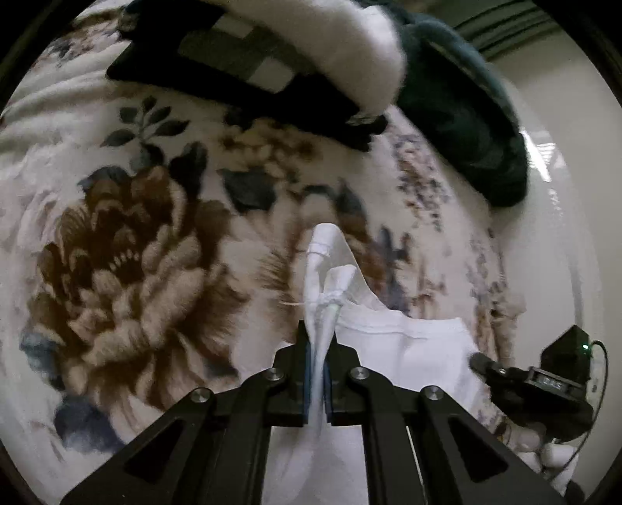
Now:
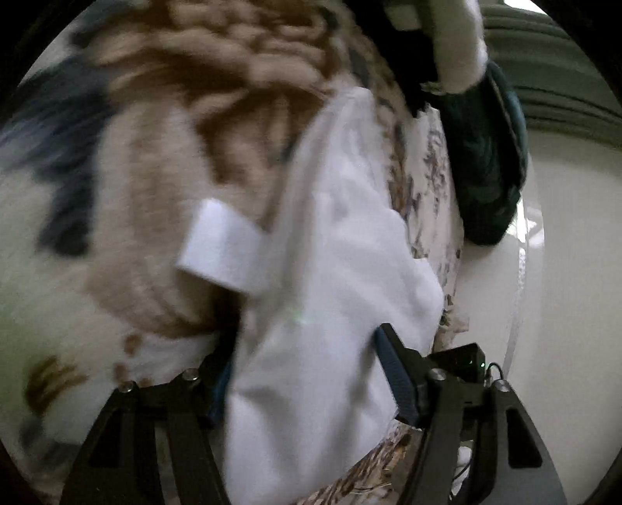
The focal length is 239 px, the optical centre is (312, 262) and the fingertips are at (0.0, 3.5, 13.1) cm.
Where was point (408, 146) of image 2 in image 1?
[365, 200]
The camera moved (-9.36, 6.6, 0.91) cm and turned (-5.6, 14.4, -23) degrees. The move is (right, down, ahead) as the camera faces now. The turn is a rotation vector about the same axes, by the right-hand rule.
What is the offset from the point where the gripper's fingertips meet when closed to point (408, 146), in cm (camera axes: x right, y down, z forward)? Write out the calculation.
Match in image 1: (365, 200)
Lens distortion: too large to triangulate
Depth: about 25.1 cm
Right of the camera: about 11.7 cm
Down from the camera: about -14.2 cm
From the fingertips = (right, down, depth) - fingertips = (11.7, -14.2, 25.1) - (0.0, 3.5, 13.1) = (11.7, -17.7, 12.0) cm
Between the fingers? no
